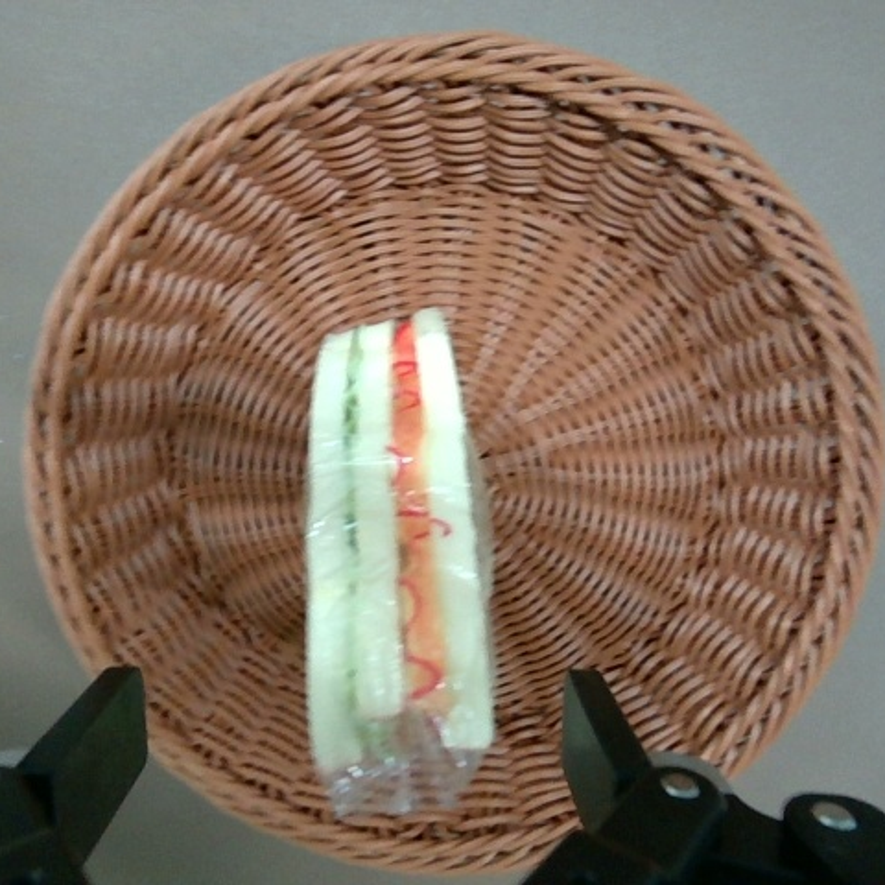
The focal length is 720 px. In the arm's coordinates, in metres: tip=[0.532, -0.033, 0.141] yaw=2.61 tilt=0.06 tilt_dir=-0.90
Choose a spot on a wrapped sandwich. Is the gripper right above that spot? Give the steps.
Wrapped sandwich: pixel (393, 555)
Going straight down, the gripper lands at: (372, 634)
Error right in the image ≈ 0.005 m
Error up in the image ≈ 0.017 m
Image right, in the arm's axes = (cos(yaw), sin(yaw)) = (cos(2.61), sin(2.61)) = (-0.862, 0.507)
Image up, in the arm's axes = (-sin(yaw), cos(yaw)) = (-0.507, -0.862)
Move = error right * image right + error up * image up = 0.005 * (-0.862, 0.507) + 0.017 * (-0.507, -0.862) = (-0.013, -0.012) m
New position = tip + move = (0.532, -0.033) + (-0.013, -0.012) = (0.519, -0.045) m
Length of the move = sqrt((-0.013)^2 + (-0.012)^2) = 0.018 m
Lined up (within 0.02 m)? 0.018 < 0.02, so yes
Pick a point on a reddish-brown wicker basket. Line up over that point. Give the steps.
Reddish-brown wicker basket: pixel (684, 369)
Going straight down, the gripper lands at: (372, 634)
Error right in the image ≈ 0.111 m
Error up in the image ≈ 0.066 m
Image right, in the arm's axes = (cos(yaw), sin(yaw)) = (cos(2.61), sin(2.61)) = (-0.862, 0.507)
Image up, in the arm's axes = (-sin(yaw), cos(yaw)) = (-0.507, -0.862)
Move = error right * image right + error up * image up = 0.111 * (-0.862, 0.507) + 0.066 * (-0.507, -0.862) = (-0.129, -0.001) m
New position = tip + move = (0.532, -0.033) + (-0.129, -0.001) = (0.403, -0.034) m
Length of the move = sqrt((-0.129)^2 + (-0.001)^2) = 0.129 m
Already lined up (within 0.02 m)? 0.129 >= 0.02, so no
